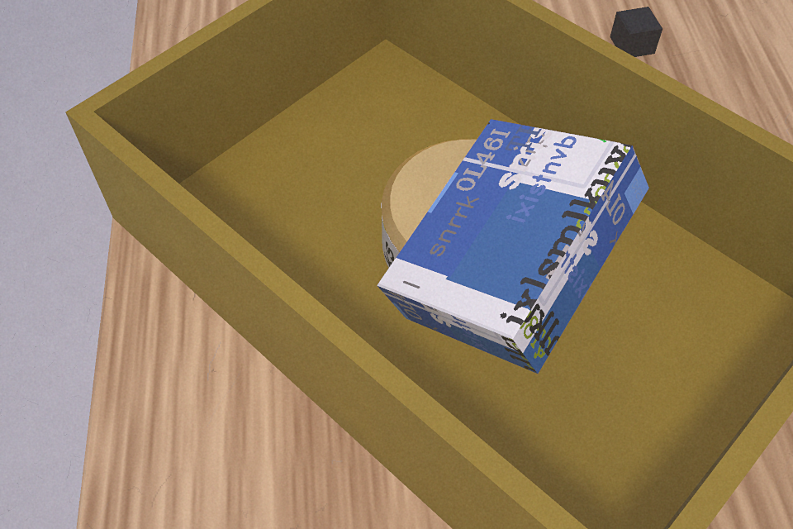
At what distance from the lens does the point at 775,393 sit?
0.288m

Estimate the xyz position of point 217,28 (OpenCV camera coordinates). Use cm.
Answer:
(-8.5, -11.2, 39.7)

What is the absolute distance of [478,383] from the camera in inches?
14.57

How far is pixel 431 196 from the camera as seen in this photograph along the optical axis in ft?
1.267

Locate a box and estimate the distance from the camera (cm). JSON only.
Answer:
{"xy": [516, 239], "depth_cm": 31.7}

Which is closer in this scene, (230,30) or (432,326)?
(432,326)

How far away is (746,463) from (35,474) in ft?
3.209

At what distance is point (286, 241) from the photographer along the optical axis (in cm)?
41.5

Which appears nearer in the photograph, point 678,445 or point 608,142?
point 608,142

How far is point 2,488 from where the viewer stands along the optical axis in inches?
40.85

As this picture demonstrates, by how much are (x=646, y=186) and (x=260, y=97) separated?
0.697 ft

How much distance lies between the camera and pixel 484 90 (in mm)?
464

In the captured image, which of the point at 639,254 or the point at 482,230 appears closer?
the point at 482,230

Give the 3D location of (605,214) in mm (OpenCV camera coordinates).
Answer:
(79, -19, 317)

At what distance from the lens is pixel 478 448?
0.908 ft

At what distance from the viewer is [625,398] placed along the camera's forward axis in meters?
0.366

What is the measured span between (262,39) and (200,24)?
0.113 m

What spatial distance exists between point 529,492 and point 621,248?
0.586ft
